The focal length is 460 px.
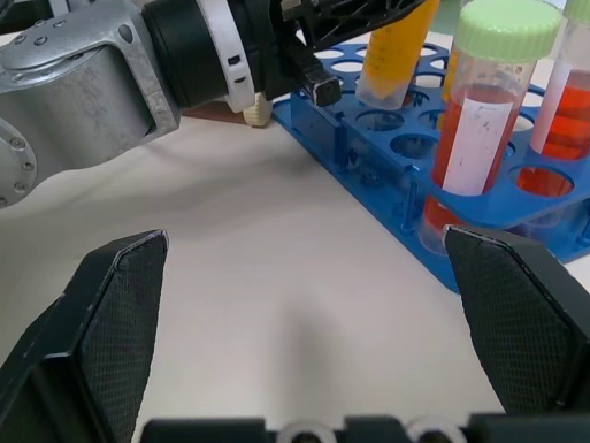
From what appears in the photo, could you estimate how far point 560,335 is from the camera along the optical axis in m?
0.067

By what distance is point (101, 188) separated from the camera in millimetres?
291

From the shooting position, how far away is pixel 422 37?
25.1cm

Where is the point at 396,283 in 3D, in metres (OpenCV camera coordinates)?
(0.049, 0.030, 0.220)

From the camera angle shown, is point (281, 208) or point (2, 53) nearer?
point (2, 53)

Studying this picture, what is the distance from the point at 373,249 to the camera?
0.241 metres

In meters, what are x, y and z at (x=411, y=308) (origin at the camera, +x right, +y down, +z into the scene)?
(0.053, 0.040, 0.207)

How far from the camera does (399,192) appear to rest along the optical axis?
10.36 inches

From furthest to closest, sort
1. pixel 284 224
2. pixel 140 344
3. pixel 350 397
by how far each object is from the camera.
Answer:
pixel 284 224
pixel 350 397
pixel 140 344

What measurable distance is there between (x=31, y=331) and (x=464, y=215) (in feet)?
0.576

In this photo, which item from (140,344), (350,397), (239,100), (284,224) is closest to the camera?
(140,344)

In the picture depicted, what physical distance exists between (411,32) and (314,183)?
102mm

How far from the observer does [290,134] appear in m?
0.345

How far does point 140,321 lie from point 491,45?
153 mm

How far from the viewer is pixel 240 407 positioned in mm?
168

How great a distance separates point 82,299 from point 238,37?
0.489 ft

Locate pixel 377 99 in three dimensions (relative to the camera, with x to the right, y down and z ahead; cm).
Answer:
(4.9, -7.2, 27.3)

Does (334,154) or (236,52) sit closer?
(236,52)

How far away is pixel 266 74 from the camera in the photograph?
0.208 m

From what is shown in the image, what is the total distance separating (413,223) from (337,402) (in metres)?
0.111

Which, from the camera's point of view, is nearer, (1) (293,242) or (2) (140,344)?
(2) (140,344)

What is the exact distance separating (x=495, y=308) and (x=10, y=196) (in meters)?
0.190

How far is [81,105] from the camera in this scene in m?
0.175
